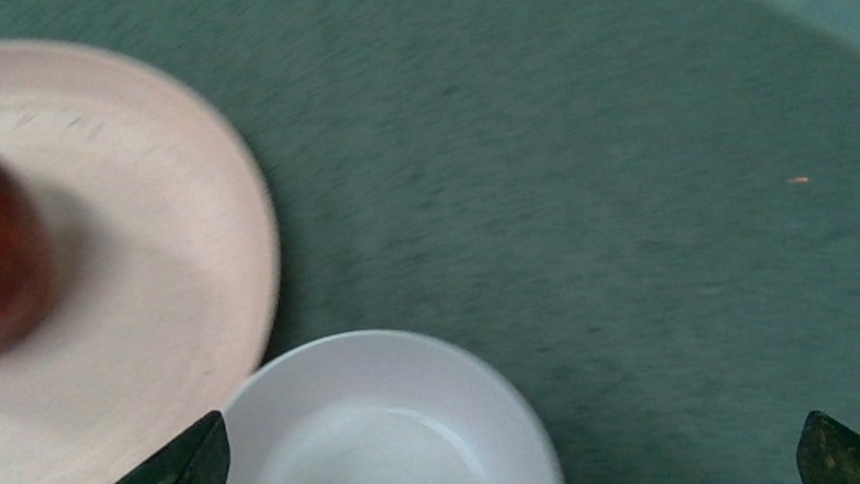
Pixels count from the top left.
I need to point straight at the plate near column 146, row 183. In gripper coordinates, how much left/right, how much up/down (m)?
0.142m to the left and 0.046m down
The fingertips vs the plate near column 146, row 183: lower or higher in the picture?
lower
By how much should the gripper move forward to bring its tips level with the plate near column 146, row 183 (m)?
approx. 0.207m
